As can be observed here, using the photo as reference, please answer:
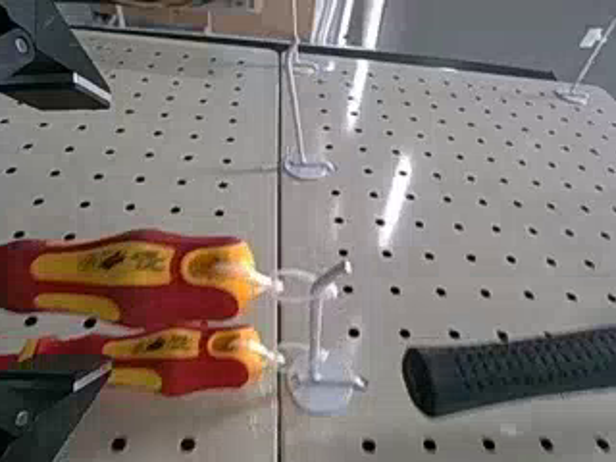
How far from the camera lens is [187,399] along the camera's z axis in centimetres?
19.5

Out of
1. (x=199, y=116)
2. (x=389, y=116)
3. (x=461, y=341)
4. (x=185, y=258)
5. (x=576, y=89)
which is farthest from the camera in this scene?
(x=576, y=89)

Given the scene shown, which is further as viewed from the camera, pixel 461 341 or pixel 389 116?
pixel 389 116

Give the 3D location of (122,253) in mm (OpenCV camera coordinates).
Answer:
(-55, 7, 123)

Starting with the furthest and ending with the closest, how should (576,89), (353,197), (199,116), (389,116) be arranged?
1. (576,89)
2. (389,116)
3. (199,116)
4. (353,197)

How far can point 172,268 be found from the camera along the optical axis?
0.409ft

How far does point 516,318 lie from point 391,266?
80mm

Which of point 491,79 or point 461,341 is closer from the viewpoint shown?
point 461,341

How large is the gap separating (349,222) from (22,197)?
0.717 feet

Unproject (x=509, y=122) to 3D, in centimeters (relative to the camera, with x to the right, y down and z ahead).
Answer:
(20.8, -11.3, 43.5)

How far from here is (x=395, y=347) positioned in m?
0.23

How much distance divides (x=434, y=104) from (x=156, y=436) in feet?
1.29

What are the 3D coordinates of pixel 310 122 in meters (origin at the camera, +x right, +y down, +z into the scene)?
(0.002, -0.099, 0.382)

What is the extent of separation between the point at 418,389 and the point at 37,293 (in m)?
0.12

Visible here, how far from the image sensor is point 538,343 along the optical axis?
0.16 meters

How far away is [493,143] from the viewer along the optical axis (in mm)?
398

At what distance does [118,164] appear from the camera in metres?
0.30

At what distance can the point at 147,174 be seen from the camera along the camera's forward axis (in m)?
0.30

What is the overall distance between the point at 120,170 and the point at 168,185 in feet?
0.13

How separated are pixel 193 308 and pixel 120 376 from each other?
71 mm

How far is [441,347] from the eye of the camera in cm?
15.1

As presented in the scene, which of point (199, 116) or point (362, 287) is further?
point (199, 116)

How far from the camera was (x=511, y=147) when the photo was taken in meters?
0.40
